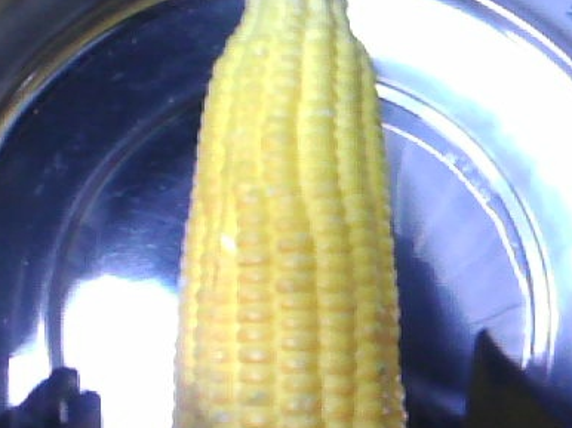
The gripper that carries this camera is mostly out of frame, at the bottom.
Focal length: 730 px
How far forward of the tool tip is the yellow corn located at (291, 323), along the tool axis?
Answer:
28 millimeters.
